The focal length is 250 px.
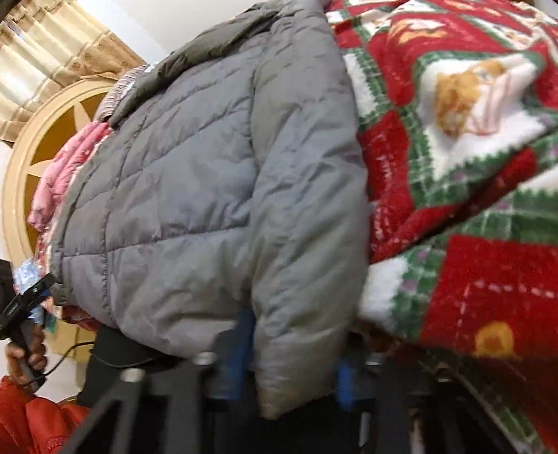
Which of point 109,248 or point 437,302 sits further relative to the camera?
point 109,248

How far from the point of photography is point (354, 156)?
3.72 inches

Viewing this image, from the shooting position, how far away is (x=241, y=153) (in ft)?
0.472

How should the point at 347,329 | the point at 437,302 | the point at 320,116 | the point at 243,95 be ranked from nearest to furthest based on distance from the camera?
the point at 437,302
the point at 347,329
the point at 320,116
the point at 243,95

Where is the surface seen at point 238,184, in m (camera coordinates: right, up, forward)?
(-0.023, 0.024, 0.136)

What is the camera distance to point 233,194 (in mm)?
135

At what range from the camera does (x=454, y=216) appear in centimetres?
6.7

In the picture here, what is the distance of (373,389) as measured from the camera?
5.9 centimetres

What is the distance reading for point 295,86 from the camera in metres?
0.116

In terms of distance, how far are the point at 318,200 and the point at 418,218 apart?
36mm

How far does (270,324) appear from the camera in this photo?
0.268ft

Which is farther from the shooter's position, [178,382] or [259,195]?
[259,195]

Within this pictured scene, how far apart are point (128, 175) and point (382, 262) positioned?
0.812 feet

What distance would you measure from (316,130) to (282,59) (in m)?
0.082

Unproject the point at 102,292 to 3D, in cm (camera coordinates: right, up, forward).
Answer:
(-18.0, -6.0, 19.4)

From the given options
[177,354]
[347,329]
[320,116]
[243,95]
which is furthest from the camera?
[243,95]

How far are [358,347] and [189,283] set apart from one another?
0.099 metres

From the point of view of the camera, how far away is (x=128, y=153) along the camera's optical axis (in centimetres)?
23.8

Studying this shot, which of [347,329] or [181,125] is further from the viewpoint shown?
[181,125]

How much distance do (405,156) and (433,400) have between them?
0.304 ft

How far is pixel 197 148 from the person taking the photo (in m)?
0.165

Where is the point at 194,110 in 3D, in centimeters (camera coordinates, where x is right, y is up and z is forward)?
(-7.4, 10.4, 19.0)

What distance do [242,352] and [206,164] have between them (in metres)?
0.118
